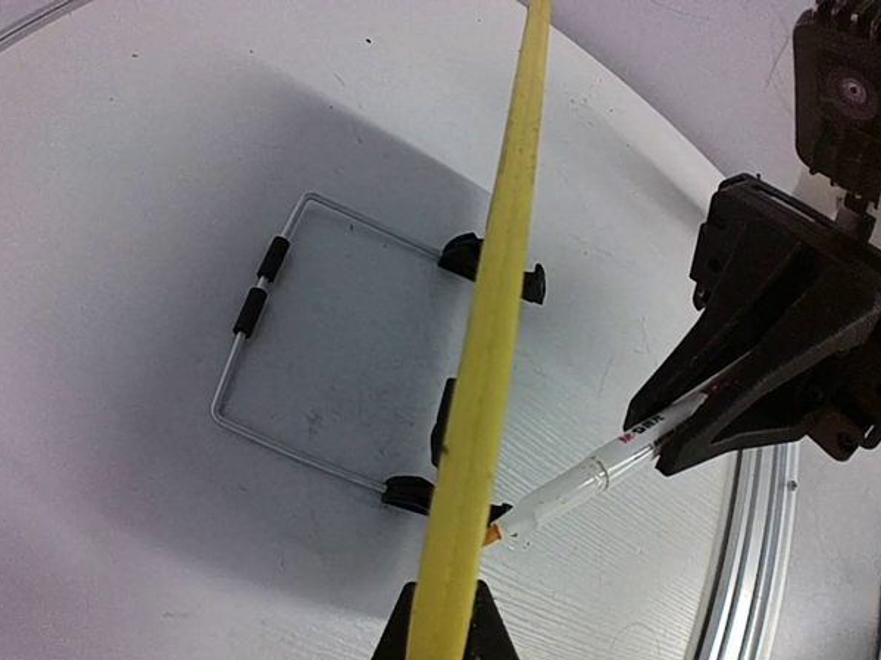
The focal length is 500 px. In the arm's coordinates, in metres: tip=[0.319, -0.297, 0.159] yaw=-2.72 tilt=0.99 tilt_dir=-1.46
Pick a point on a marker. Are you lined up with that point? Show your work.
Marker: at (627, 454)
Where the gripper would land, going straight down: (315, 582)
Gap right in the picture ~ 0.045 m
Gap up in the picture ~ 0.032 m
Picture right, in the arm's axes = (cos(yaw), sin(yaw)) = (cos(-2.72), sin(-2.72)) = (-0.912, -0.409)
Picture up, in the arm's axes = (-sin(yaw), cos(yaw)) = (0.409, -0.912)
Move = gap right * picture right + gap up * picture up = 0.045 * (-0.912, -0.409) + 0.032 * (0.409, -0.912) = (-0.028, -0.048) m
Goal = tip + move = (0.319, -0.297) + (-0.028, -0.048) = (0.291, -0.345) m
Distance to move = sqrt((-0.028)**2 + (-0.048)**2) = 0.056 m
Lined up (within 0.02 m)? 0.056 >= 0.02, so no
